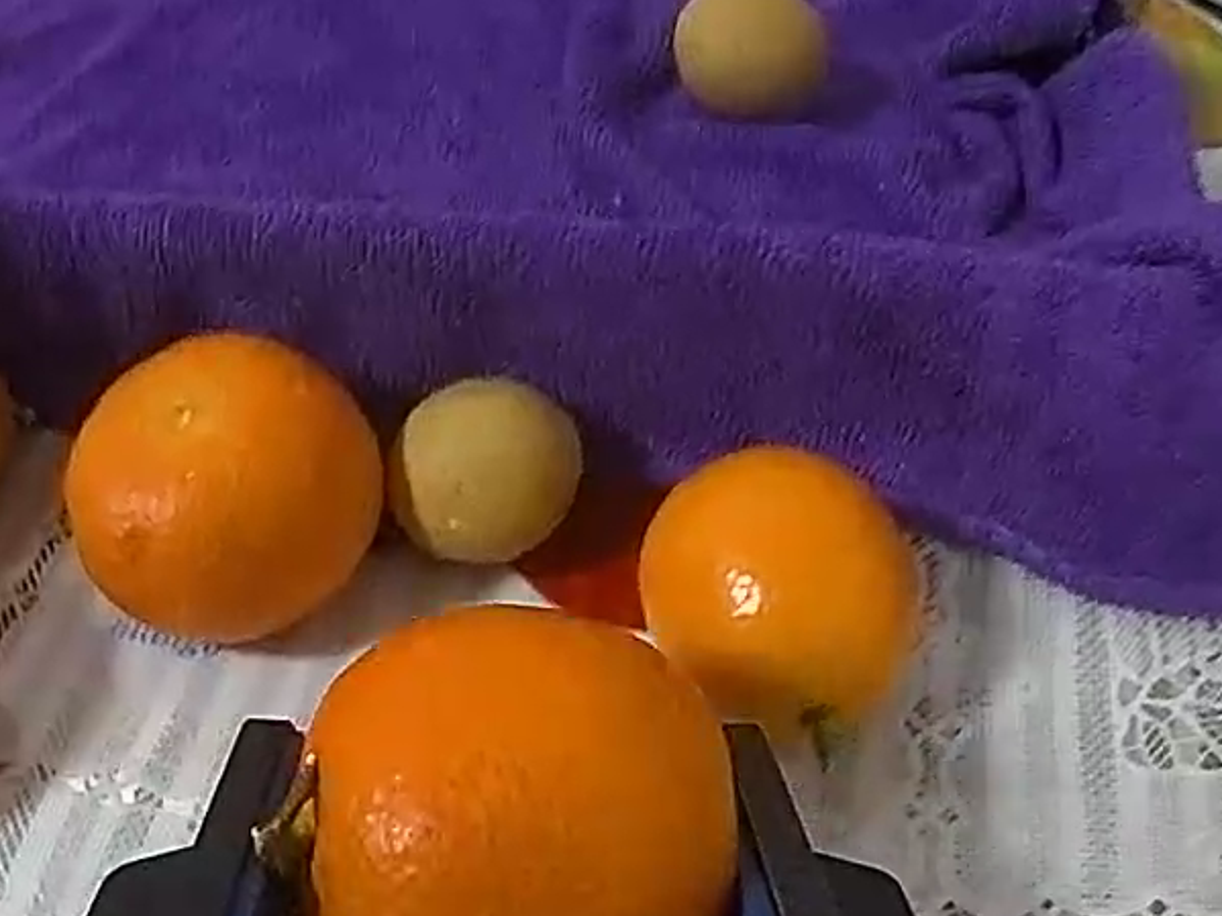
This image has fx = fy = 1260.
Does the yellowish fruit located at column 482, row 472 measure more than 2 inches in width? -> no
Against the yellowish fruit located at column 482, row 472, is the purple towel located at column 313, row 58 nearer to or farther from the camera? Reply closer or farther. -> farther
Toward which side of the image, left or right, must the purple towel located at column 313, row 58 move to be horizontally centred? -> right
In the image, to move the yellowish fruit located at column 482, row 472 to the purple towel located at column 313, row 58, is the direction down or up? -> up
